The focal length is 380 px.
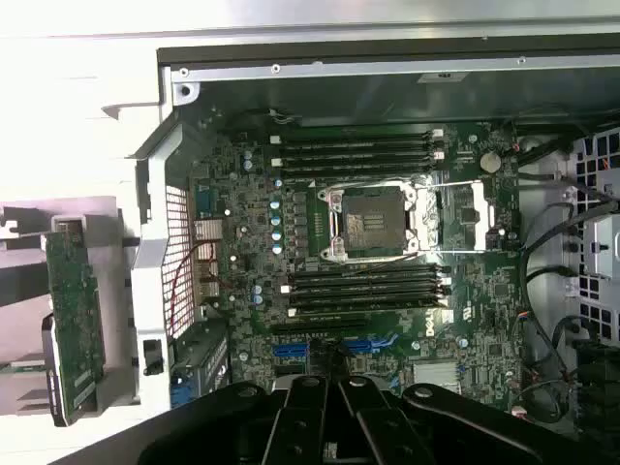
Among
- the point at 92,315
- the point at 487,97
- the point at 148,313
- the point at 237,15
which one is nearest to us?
the point at 148,313

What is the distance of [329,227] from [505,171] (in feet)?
0.58

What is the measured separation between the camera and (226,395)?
0.324 feet

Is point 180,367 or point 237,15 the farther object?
point 237,15

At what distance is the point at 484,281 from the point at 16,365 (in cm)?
44.3

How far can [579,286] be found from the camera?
375 millimetres

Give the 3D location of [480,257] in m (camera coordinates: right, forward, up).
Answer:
(0.165, 0.365, -0.019)

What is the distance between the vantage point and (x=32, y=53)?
0.36m

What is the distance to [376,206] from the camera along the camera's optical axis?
14.11 inches

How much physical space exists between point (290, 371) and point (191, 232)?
0.16 m

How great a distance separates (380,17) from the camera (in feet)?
1.20

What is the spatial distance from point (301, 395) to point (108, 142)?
35.8 centimetres

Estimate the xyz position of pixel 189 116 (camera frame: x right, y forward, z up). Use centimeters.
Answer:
(-7.4, 23.4, 7.4)

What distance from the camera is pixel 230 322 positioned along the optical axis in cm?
36.0

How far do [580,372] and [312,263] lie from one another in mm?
252

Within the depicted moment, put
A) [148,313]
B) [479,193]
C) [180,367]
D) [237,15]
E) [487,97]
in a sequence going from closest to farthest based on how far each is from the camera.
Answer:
[148,313] < [180,367] < [487,97] < [479,193] < [237,15]

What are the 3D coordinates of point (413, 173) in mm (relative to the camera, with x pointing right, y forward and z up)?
(97, 356, 59)

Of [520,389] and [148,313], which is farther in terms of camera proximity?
[520,389]

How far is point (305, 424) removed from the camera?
83mm

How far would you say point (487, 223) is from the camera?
12.28 inches

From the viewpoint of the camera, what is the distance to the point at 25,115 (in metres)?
0.37

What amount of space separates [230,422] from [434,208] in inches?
12.13

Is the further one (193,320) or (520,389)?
(520,389)
